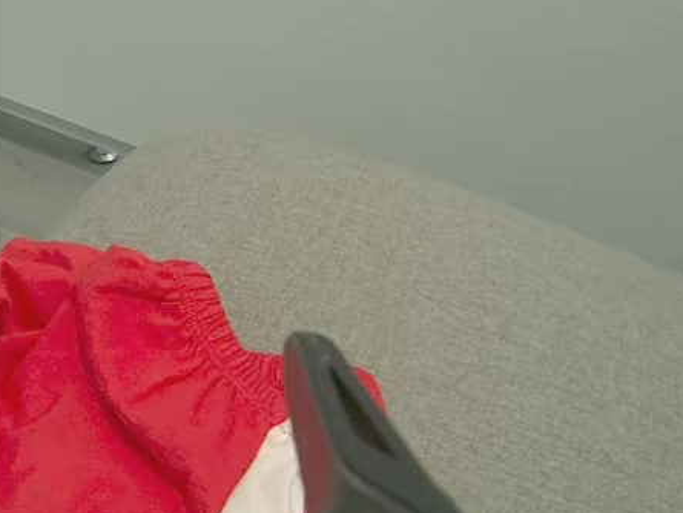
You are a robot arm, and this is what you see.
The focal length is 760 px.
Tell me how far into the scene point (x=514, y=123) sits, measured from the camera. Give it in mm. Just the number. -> 773
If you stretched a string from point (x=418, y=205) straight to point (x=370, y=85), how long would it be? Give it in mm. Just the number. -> 331
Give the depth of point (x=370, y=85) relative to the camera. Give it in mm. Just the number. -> 775
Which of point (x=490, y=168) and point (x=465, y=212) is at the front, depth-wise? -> point (x=465, y=212)
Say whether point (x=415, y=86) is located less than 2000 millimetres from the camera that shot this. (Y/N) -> Y.
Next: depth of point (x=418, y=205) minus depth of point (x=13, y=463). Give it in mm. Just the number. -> 229
